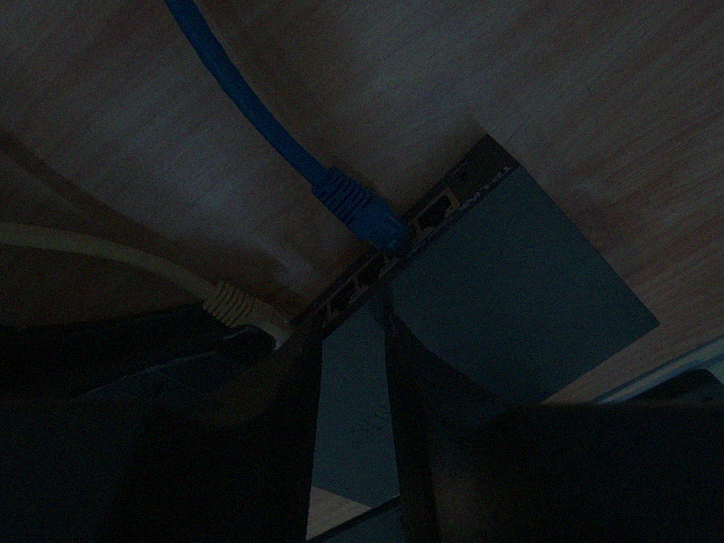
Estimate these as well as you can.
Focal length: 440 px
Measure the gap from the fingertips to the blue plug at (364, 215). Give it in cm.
approximately 4.0 cm

